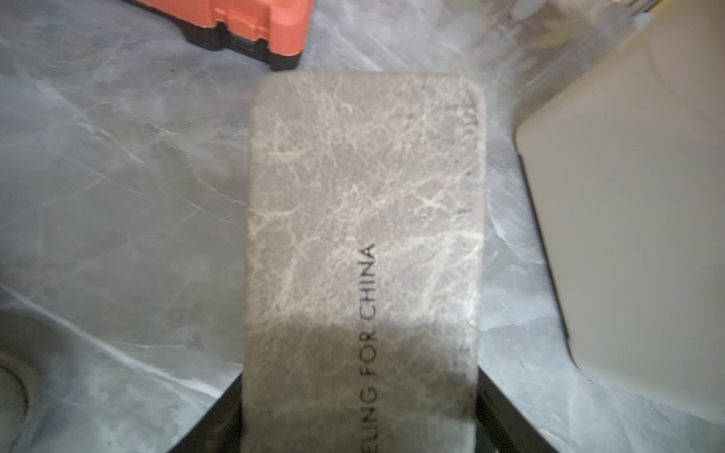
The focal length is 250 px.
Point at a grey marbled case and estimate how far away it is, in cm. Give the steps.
Position in the image: (363, 235)
Endpoints: (246, 260), (481, 267)
Span in pixels = √((481 − 246)² + (267 − 260)²) = 235 px
Real span ≈ 6.1 cm
Distance = focal length × real span / span in pixels = 250 × 6.1 / 235 = 6.5 cm
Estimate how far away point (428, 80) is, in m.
0.068
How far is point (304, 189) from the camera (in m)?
0.067
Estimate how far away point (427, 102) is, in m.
0.067
